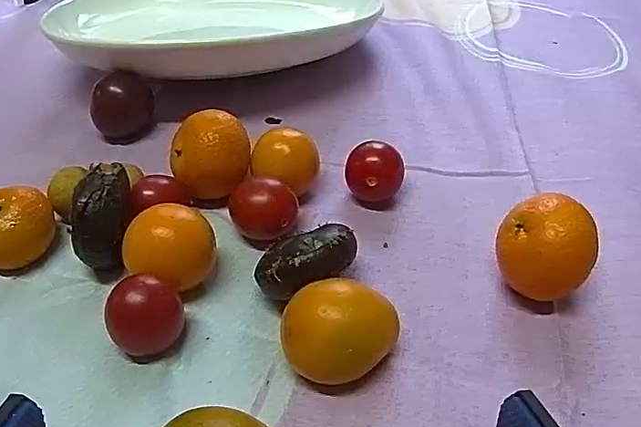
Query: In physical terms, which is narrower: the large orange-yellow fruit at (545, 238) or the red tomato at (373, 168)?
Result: the red tomato
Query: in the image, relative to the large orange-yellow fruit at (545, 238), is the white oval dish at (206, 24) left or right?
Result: left
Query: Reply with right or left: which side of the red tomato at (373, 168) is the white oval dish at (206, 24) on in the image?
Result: left
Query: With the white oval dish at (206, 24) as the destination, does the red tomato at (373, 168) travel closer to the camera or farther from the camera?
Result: farther
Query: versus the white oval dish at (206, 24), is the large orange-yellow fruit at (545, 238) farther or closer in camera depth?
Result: closer
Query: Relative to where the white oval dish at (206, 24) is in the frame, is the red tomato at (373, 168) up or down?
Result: down
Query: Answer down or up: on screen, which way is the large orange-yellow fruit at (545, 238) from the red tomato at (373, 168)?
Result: down
